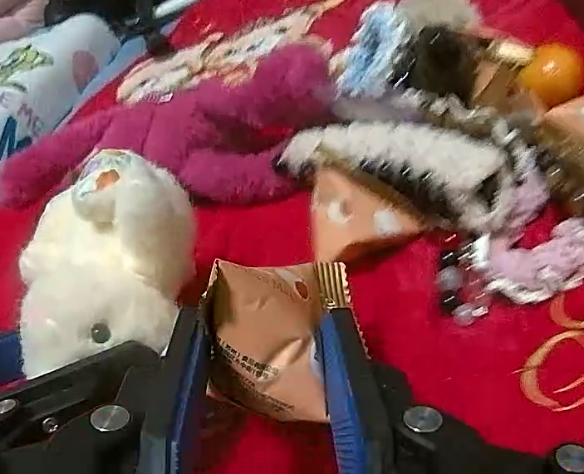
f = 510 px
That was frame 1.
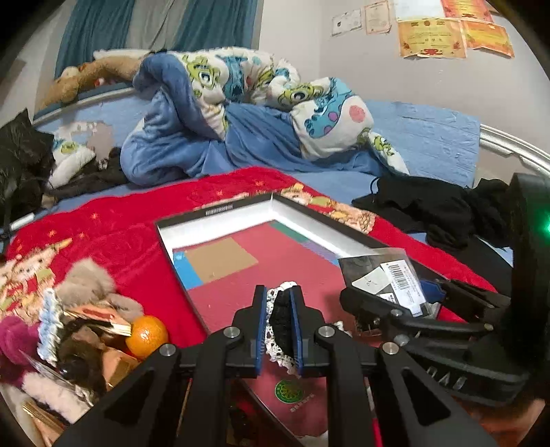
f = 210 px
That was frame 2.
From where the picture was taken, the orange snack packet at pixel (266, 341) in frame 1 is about 12.0 centimetres away.
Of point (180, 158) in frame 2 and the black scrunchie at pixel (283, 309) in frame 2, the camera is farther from point (180, 158) in frame 2.
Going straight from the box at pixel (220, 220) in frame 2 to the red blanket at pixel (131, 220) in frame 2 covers 21.4 centimetres.
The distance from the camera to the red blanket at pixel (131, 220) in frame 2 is 35.6 centimetres.
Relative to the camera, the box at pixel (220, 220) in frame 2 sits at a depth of 31.6 centimetres.
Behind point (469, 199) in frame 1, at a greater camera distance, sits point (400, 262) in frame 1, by 2.8 centimetres.
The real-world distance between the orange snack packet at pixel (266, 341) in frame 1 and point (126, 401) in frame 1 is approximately 4.1 centimetres.
